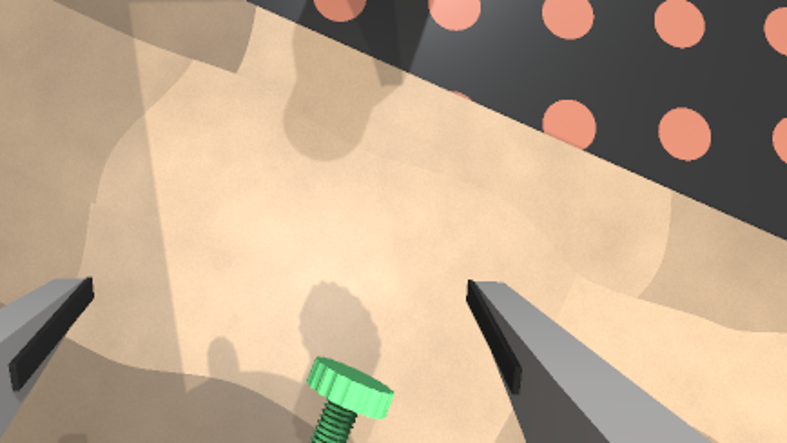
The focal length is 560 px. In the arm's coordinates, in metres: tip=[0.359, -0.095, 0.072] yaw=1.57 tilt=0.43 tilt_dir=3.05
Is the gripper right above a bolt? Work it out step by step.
Bolt: pixel (336, 423)
Where the gripper would land: (286, 278)
Gap right in the picture ≈ 0.017 m
Gap up in the picture ≈ -0.045 m
Picture right, in the arm's axes = (cos(yaw), sin(yaw)) = (cos(1.57), sin(1.57)) = (0.001, 1.000)
Picture up, in the arm's axes = (-sin(yaw), cos(yaw)) = (-1.000, 0.001)
Move = gap right * picture right + gap up * picture up = 0.017 * (0.001, 1.000) + (-0.045) * (-1.000, 0.001) = (0.045, 0.017) m
Goal = tip + move = (0.359, -0.095) + (0.045, 0.017) = (0.404, -0.078) m
Distance to move = sqrt(0.045^2 + 0.017^2) = 0.048 m
Lined up (within 0.02 m)? 0.048 >= 0.02, so no
